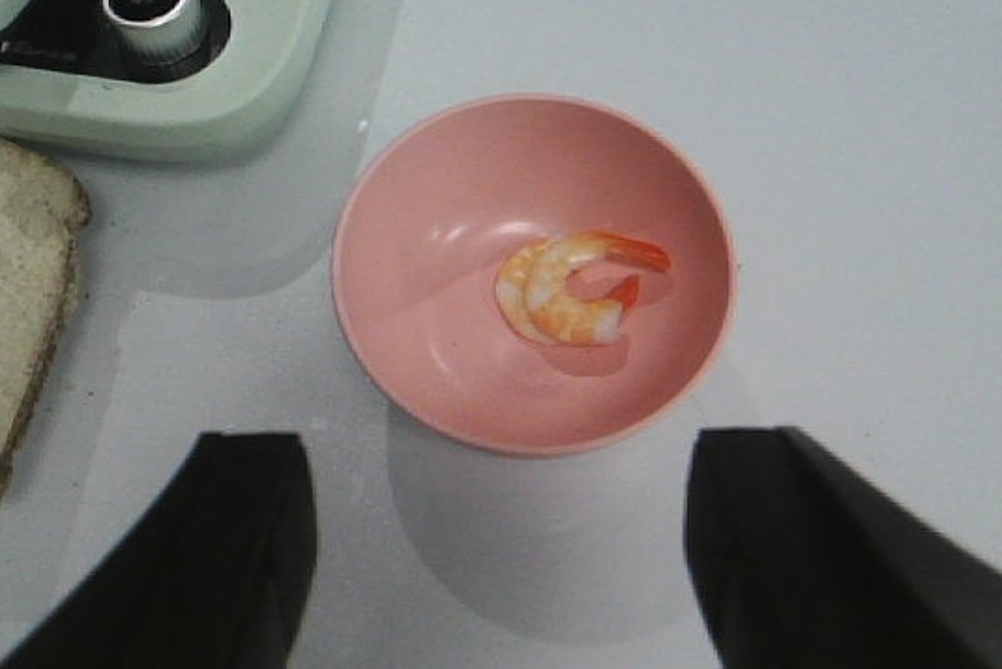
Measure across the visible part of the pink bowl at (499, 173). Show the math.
Physical span: about 13.3 cm
Opposite edges: (334, 275), (735, 275)
Span in pixels = 735 - 334 = 401 px
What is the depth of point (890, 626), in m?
0.079
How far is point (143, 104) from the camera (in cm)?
33.7
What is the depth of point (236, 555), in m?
0.088
